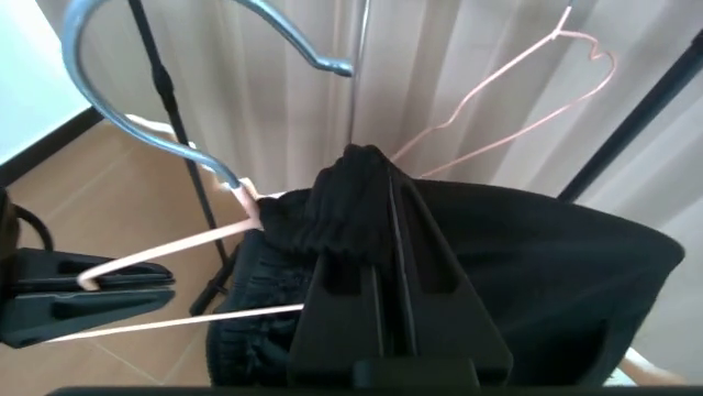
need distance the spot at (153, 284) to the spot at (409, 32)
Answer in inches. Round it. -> 30
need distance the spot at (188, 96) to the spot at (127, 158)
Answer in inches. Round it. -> 22
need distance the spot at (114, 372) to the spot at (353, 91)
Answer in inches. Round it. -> 45
